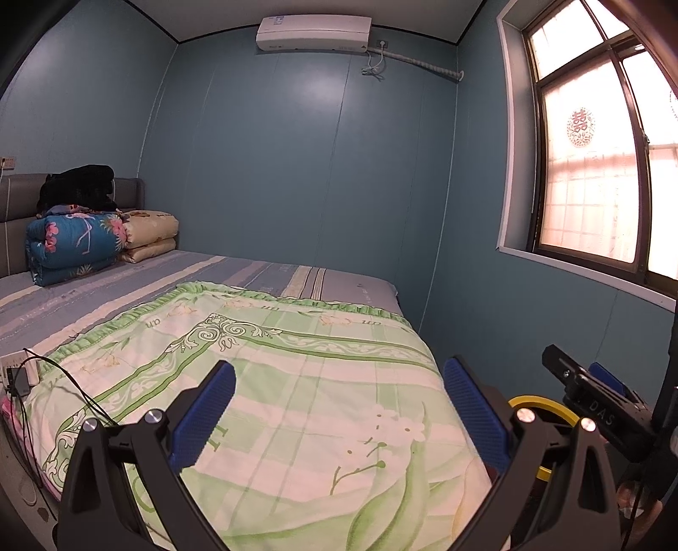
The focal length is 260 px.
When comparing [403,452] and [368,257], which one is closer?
[403,452]

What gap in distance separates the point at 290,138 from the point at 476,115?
1.30m

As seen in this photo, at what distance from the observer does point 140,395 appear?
0.36 metres

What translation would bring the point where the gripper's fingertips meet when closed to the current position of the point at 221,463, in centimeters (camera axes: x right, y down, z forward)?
(-17.2, 22.1, 15.9)

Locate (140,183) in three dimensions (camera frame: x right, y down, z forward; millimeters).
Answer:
(-1830, -965, 1732)

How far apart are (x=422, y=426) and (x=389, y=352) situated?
28.0 centimetres

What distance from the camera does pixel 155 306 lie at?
0.74 meters

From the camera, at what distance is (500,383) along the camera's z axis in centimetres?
80.7

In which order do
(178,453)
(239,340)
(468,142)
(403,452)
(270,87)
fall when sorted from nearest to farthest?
(178,453)
(403,452)
(239,340)
(468,142)
(270,87)

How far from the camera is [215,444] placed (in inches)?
12.64

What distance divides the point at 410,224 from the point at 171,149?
212.5 cm

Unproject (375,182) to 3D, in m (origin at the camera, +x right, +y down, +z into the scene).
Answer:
(0.255, -0.745, 1.713)

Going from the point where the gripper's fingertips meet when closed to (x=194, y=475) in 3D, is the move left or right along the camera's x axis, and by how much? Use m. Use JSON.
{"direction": "left", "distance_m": 0.200}

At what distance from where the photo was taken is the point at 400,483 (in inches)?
11.42

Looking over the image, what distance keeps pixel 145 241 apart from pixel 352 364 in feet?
5.40

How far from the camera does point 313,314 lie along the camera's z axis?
0.87 metres

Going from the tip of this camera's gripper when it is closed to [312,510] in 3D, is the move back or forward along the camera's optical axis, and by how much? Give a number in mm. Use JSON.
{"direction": "forward", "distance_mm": 109}

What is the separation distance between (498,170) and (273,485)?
4.632 ft

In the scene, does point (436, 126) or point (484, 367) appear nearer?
point (484, 367)

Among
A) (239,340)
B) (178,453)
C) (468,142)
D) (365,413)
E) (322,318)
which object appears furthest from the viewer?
(468,142)

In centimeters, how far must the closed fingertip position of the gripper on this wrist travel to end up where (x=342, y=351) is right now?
55.7

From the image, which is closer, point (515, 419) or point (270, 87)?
point (515, 419)

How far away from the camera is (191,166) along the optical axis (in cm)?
173.3

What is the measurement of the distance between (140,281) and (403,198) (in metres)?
1.73

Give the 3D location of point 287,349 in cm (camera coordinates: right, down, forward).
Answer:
(-13.5, 16.1, 65.8)

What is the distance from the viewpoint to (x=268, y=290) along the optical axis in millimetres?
1233

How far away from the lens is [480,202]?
119.6 cm
